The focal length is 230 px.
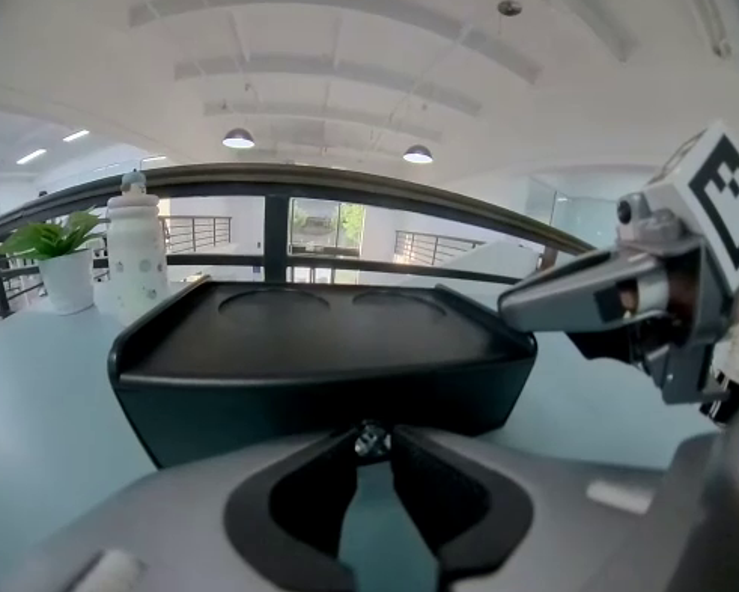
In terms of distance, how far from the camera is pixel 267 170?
19.22 inches

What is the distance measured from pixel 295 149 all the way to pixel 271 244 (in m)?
6.708

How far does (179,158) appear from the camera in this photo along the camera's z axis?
3.555 meters

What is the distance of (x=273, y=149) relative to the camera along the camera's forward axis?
558.6cm

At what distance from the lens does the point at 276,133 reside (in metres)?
5.018

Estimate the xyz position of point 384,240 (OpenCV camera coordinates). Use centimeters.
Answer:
(49.2, -183.4, 739.2)

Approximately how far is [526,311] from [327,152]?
282.40 inches

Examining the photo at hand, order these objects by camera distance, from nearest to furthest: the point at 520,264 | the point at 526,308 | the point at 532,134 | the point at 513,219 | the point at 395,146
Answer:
1. the point at 526,308
2. the point at 513,219
3. the point at 520,264
4. the point at 532,134
5. the point at 395,146

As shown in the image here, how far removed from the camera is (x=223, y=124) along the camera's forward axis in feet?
14.200

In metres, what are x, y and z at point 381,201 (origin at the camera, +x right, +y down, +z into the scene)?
(0.032, -0.255, 0.592)

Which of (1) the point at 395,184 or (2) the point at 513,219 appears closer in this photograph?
(1) the point at 395,184

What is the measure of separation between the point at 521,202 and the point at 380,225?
14.743ft

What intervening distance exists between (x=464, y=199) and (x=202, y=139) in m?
6.226

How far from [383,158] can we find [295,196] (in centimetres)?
674.2

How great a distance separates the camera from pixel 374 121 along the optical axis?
4.576m

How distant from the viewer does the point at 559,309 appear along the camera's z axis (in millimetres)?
115

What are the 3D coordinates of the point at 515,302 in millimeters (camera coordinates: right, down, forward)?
(98, 3, 138)

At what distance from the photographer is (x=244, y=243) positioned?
6683mm

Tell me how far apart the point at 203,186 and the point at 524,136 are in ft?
15.424

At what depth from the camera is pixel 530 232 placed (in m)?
0.721

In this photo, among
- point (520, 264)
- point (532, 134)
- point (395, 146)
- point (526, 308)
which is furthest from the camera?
point (395, 146)

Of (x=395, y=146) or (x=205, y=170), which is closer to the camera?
(x=205, y=170)

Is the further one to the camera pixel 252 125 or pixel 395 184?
pixel 252 125
